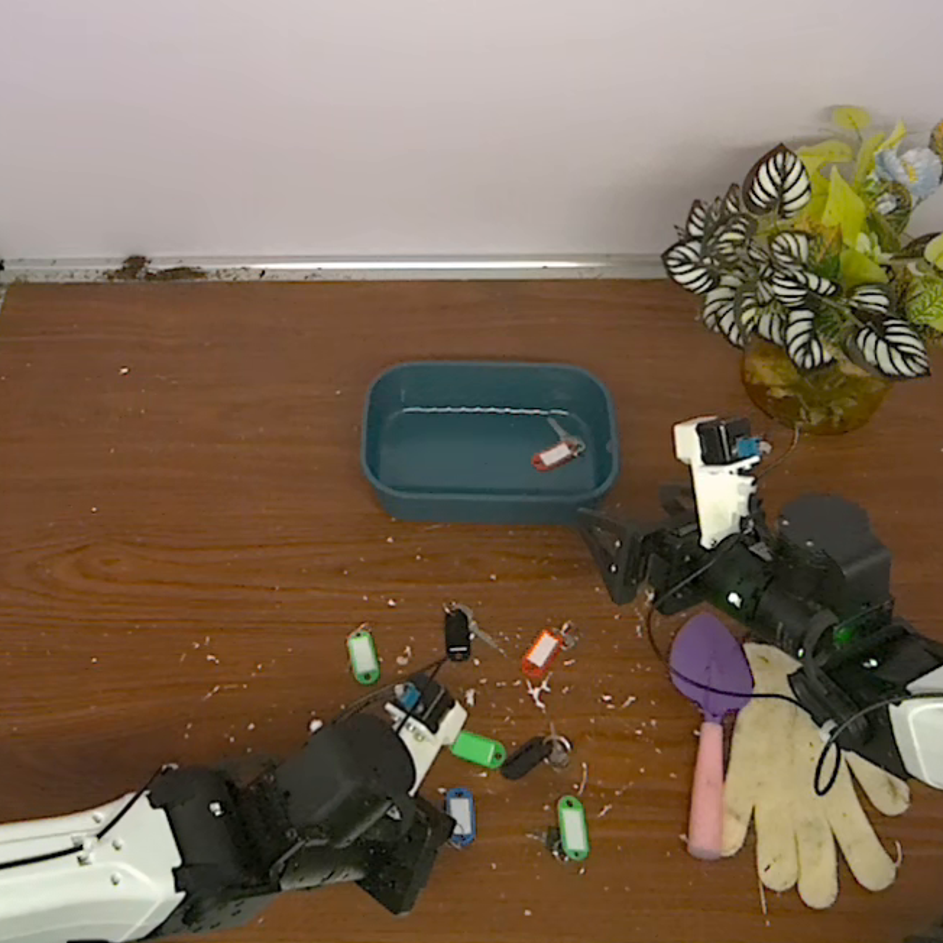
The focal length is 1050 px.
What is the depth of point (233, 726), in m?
0.892
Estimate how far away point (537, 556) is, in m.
1.001
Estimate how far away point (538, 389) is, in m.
1.061
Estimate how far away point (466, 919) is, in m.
0.801
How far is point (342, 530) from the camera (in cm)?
101.6
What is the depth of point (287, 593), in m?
0.981
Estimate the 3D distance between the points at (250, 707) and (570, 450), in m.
0.401
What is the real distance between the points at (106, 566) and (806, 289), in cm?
68.2
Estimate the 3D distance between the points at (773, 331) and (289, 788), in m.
0.585
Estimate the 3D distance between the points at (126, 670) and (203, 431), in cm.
26.5
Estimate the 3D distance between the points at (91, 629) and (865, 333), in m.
0.733
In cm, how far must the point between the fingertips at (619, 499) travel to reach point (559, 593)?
16.7
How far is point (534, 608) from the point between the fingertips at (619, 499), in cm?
17.3
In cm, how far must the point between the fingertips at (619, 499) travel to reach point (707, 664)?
18.0
